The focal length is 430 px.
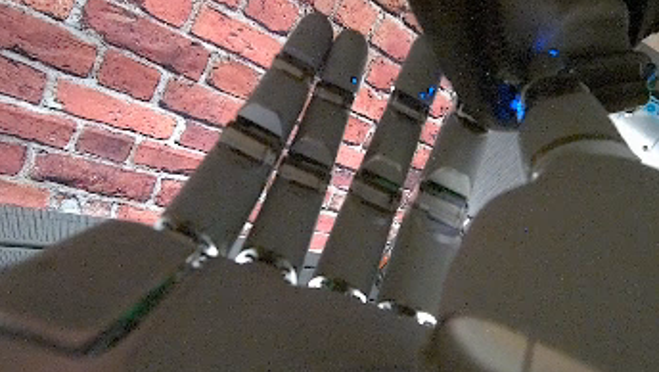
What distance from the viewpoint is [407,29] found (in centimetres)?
88.2

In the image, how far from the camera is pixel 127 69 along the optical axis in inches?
29.36

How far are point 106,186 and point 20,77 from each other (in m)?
0.224

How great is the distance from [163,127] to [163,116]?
0.023 m

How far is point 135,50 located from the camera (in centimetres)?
73.2

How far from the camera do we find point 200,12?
724 millimetres

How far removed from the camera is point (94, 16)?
0.683 meters

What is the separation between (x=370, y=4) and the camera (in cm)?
81.6

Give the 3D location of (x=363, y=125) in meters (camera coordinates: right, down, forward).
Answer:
(0.082, -0.131, 0.991)

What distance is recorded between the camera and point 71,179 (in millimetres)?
823

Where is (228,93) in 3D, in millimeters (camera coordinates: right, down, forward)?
(-186, -163, 829)

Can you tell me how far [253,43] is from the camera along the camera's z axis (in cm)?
78.5

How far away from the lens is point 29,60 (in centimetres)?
69.3

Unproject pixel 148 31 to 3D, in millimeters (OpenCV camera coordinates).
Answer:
(-287, -230, 721)
